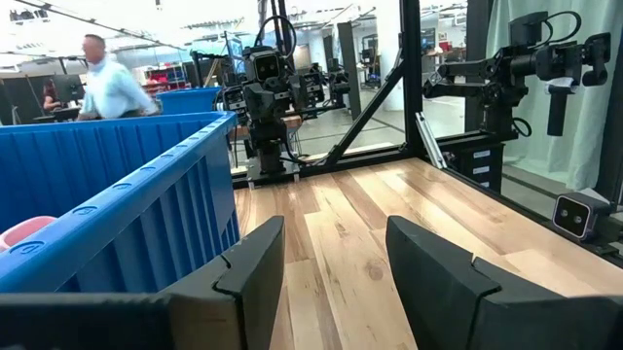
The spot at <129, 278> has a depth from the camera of 17.5 cm.
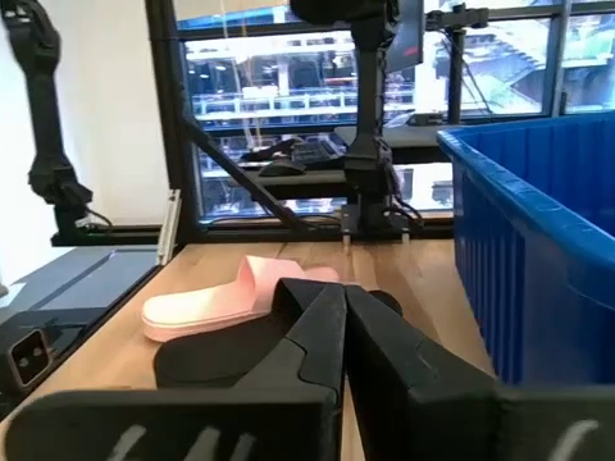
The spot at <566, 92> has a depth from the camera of 346.8 cm.
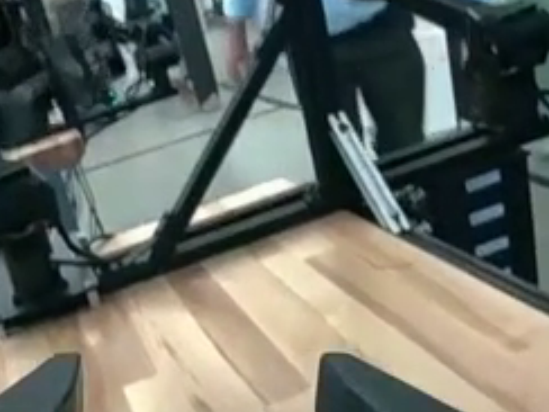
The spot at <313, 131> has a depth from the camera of 83.6 cm.
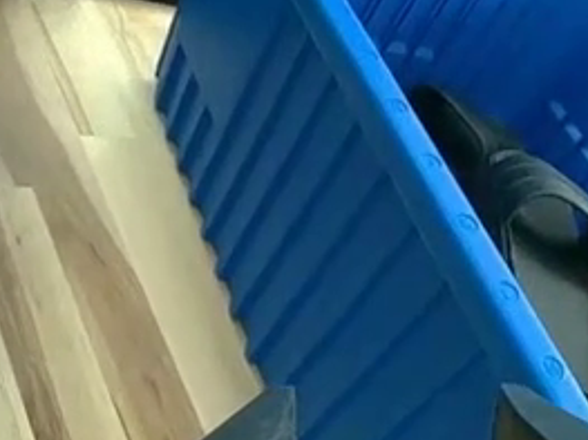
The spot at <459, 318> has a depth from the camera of 27.7 cm.
